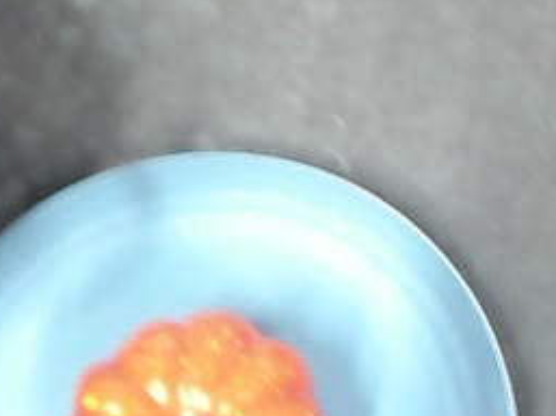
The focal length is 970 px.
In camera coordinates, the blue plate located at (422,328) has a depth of 0.338 m.
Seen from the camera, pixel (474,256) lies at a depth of 0.356 m.
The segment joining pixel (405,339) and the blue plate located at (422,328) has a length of 0.007 m.
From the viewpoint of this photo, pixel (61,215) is 0.347 m away.
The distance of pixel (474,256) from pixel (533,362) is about 0.044 m.
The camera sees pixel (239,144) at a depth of 0.381 m.
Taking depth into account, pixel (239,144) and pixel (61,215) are 0.075 m apart.
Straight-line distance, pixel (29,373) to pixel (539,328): 0.181 m.
